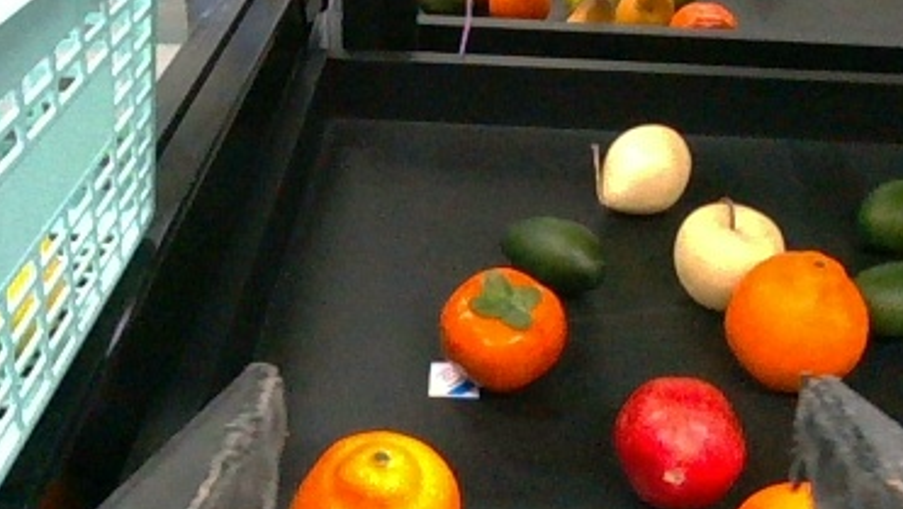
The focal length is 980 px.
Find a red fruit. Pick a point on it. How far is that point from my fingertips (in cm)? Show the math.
Where the fingertips would meet: at (536, 403), depth ~ 10.2 cm
Red fruit: at (677, 424), depth ~ 57.4 cm
Forward = object depth - fingertip depth = 57.4 - 10.2 = 47.2 cm
Right of the fingertips ~ 12.5 cm
Down from the fingertips ~ 11.2 cm
Straight-line distance = sqrt(forward**2 + right**2 + down**2) = sqrt(47.2**2 + 12.5**2 + 11.2**2) = 50.1 cm
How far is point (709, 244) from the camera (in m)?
0.75
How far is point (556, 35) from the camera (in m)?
1.08
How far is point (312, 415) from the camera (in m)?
0.66
